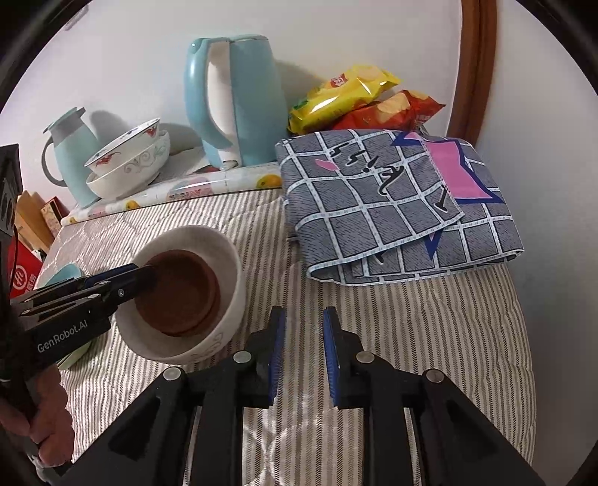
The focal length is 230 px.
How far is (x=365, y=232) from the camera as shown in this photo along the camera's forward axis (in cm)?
19.6

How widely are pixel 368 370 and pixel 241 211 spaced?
10.00 inches

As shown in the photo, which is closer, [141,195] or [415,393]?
[415,393]

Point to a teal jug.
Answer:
[71,153]

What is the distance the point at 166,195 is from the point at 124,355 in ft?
0.761

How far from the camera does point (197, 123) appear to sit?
0.209 meters

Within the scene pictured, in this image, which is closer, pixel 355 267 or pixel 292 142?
pixel 355 267

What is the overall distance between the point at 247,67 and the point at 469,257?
1.132ft

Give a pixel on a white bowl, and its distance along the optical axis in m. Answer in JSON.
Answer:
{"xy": [224, 254], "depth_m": 0.182}

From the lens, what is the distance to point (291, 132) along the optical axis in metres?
0.321

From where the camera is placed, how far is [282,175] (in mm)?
231

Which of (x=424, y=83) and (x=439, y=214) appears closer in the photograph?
(x=439, y=214)

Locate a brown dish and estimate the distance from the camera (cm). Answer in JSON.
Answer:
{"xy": [179, 292], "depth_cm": 16.8}

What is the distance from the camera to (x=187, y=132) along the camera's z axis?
1.326ft

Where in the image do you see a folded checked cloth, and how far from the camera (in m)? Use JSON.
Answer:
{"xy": [392, 202], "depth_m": 0.217}

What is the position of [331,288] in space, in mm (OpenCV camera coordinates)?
(26, 31, 211)

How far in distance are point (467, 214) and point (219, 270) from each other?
10.29 inches

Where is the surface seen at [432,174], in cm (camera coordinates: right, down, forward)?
(14.4, -9.0, 21.8)

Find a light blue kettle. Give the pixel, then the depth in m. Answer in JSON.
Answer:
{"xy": [232, 101], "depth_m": 0.236}

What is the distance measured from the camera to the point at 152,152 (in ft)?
0.981

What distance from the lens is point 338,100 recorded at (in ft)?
0.914

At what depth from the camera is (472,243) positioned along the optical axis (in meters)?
0.197
